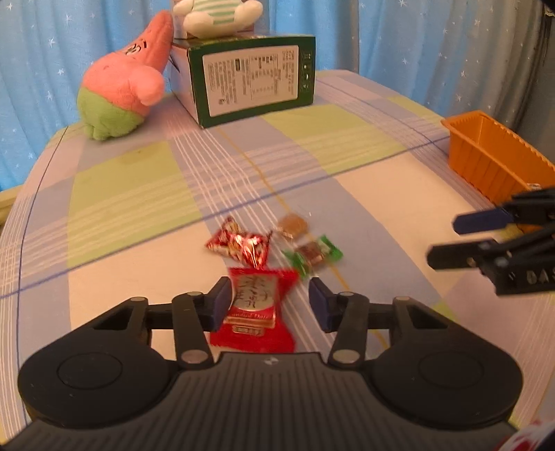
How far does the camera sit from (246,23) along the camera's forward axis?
0.298 meters

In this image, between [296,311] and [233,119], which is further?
[233,119]

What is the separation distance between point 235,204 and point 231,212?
1.2 centimetres

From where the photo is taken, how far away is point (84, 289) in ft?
0.590

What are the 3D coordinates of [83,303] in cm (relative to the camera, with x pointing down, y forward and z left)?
(7.1, 17.1, 15.9)

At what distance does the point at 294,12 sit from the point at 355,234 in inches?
27.84

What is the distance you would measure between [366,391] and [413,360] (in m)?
0.017

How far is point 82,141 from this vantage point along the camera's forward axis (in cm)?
36.5

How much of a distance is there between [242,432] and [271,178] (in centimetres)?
25.7

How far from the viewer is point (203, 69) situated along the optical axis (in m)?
0.300

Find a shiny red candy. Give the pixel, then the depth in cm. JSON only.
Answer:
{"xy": [239, 244], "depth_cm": 20.5}

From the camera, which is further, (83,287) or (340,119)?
(340,119)

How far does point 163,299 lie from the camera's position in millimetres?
181

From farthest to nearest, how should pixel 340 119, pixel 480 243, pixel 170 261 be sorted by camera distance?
pixel 340 119 → pixel 170 261 → pixel 480 243

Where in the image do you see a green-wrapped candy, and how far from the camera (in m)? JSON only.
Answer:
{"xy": [312, 256], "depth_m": 0.195}

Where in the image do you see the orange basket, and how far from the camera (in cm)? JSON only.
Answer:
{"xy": [486, 156], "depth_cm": 22.8}

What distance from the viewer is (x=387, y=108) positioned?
1.435ft

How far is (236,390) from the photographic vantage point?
48 mm

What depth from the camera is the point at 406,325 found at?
7.0cm

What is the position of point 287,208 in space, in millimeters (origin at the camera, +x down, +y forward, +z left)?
(-11, 249, -16)

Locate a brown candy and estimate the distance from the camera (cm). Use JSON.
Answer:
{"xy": [293, 226], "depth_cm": 22.2}

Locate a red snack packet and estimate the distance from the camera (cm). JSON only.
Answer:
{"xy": [255, 308], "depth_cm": 13.8}
